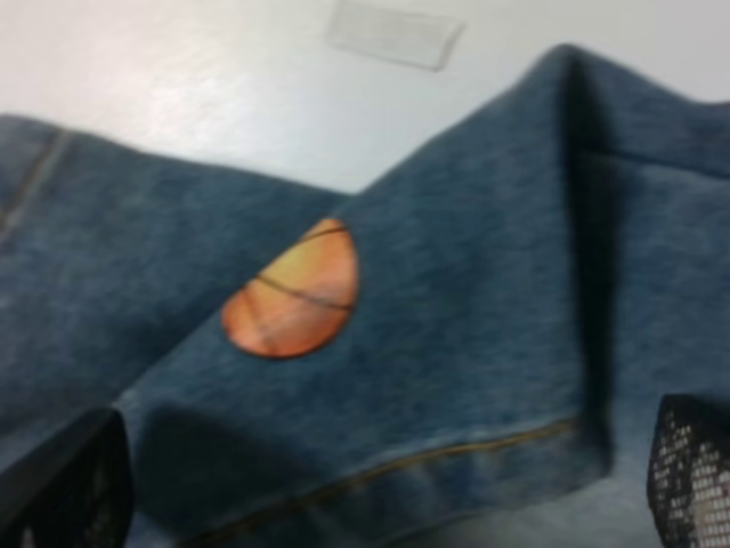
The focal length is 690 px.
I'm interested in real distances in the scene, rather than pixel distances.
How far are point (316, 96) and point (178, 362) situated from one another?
8.1cm

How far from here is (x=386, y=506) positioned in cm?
12.6

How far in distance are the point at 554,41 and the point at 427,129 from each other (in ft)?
0.12

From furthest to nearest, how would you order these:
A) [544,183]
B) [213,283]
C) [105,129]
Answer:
[105,129] → [213,283] → [544,183]

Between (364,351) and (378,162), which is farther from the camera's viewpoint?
(378,162)

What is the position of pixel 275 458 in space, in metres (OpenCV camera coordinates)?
(-0.016, 0.033, 0.123)

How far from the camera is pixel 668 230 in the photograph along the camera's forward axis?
0.12 metres

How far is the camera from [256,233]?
144 mm

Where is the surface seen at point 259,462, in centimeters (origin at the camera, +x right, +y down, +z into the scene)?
(-1.9, 3.4, 12.4)

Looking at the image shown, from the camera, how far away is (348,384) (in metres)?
0.12

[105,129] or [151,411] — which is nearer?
[151,411]

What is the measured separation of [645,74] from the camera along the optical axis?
0.519ft

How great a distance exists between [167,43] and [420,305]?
11.4cm

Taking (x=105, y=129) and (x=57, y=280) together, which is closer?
(x=57, y=280)

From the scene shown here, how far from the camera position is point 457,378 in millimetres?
119

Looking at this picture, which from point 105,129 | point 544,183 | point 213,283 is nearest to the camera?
point 544,183

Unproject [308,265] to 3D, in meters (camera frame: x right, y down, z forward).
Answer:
(-0.010, -0.001, 0.120)

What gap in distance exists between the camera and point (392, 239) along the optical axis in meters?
0.12

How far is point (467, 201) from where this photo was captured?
11.2cm

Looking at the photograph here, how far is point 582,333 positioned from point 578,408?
13 mm

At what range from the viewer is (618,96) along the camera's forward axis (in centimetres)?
12.7

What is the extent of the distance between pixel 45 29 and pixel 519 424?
16.5 centimetres

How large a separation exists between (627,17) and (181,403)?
12.7cm
